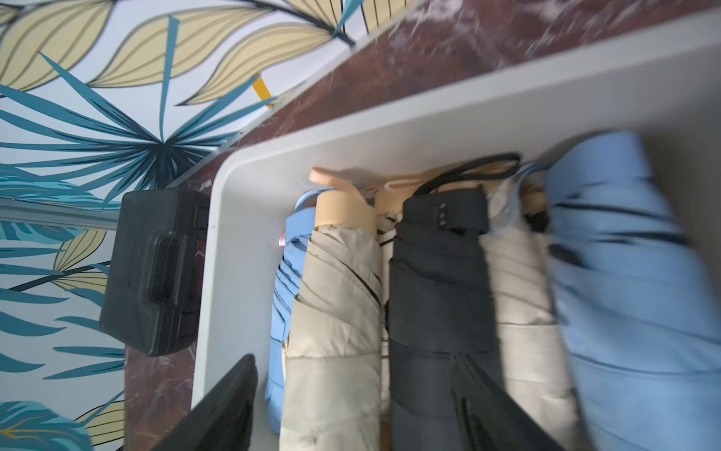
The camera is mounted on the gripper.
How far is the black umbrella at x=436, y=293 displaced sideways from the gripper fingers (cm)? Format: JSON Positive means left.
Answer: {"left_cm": -4.5}
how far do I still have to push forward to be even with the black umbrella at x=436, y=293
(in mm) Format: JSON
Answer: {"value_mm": 47}
